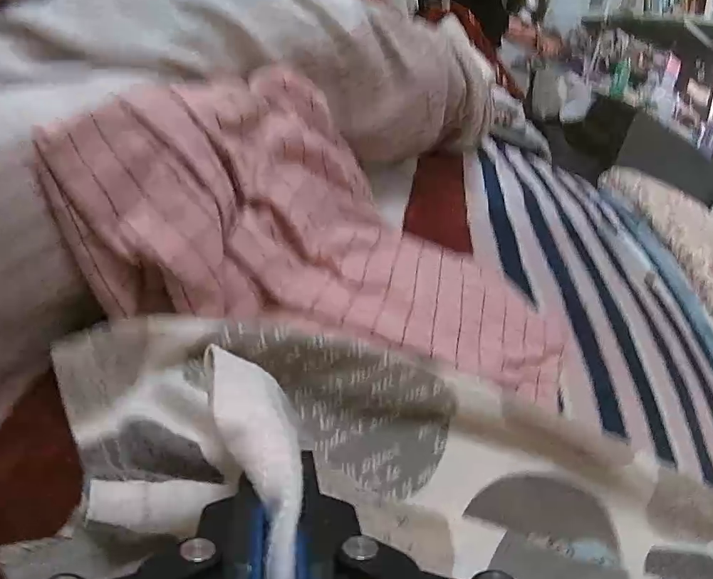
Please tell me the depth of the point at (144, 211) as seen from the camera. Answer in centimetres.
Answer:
17.3 centimetres
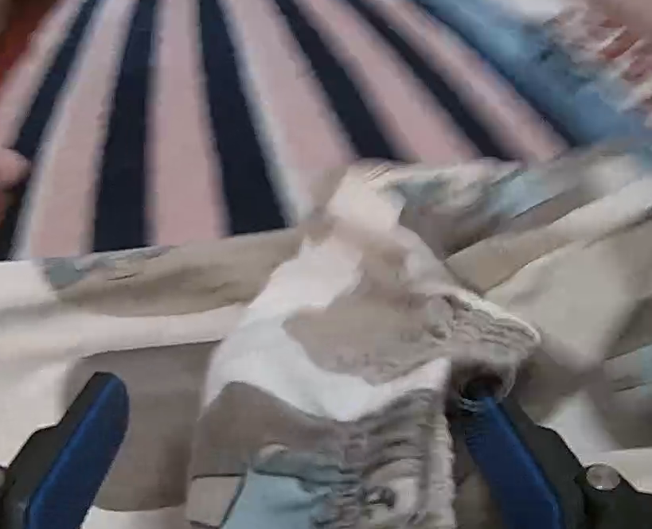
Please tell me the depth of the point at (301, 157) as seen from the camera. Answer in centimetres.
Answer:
26.2 centimetres
